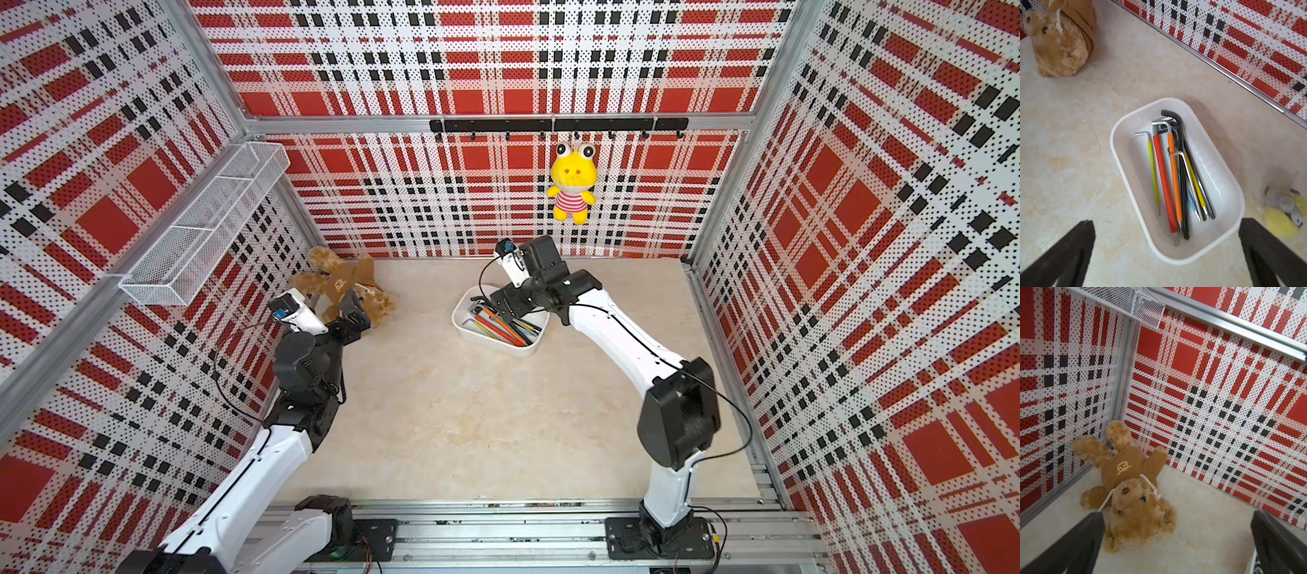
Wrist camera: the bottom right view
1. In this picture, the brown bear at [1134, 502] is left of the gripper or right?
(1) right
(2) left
2
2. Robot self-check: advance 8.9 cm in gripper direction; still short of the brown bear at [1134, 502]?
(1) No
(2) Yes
2
